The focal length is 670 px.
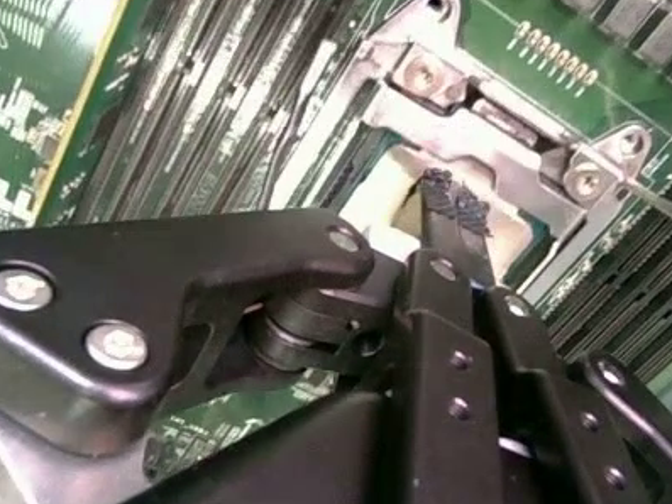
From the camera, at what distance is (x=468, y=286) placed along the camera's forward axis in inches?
4.70

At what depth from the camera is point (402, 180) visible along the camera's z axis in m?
0.157

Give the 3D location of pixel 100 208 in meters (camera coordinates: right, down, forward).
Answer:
(-0.058, -0.011, 0.171)

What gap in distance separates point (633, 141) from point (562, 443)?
0.318ft

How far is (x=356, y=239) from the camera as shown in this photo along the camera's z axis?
120mm

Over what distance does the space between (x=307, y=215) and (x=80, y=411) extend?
0.058 meters

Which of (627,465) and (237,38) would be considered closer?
(627,465)

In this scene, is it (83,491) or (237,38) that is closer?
(83,491)

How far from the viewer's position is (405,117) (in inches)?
5.90

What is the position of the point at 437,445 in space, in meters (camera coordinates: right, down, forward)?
(0.011, 0.021, 0.072)

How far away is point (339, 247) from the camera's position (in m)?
0.114

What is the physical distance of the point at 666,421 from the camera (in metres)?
0.107

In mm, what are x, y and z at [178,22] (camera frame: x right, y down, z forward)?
(-33, -49, 148)

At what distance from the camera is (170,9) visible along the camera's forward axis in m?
0.147

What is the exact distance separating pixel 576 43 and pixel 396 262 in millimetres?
66

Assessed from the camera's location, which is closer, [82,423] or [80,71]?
[82,423]

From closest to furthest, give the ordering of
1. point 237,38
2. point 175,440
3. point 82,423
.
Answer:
point 82,423 < point 237,38 < point 175,440

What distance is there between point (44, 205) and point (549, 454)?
110 millimetres

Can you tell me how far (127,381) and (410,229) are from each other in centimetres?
9.3

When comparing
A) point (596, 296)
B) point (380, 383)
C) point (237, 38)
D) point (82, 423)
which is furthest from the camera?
point (596, 296)

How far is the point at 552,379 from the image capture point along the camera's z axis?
97mm

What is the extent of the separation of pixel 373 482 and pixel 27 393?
0.037 m

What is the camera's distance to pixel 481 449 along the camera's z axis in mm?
76
